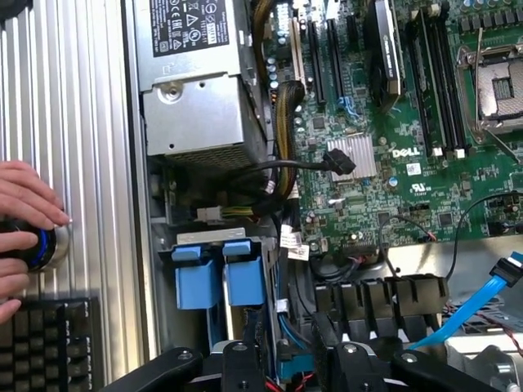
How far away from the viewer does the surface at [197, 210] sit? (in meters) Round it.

0.26 m from the camera.

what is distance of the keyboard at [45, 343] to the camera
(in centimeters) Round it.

Maybe 34 cm.

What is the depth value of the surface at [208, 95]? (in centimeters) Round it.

The camera is 20 cm from the surface at [208, 95].

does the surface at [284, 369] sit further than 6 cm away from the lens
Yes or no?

Yes

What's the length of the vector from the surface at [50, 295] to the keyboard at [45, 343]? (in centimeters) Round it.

About 6 cm, straight-line.

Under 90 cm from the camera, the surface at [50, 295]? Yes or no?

Yes

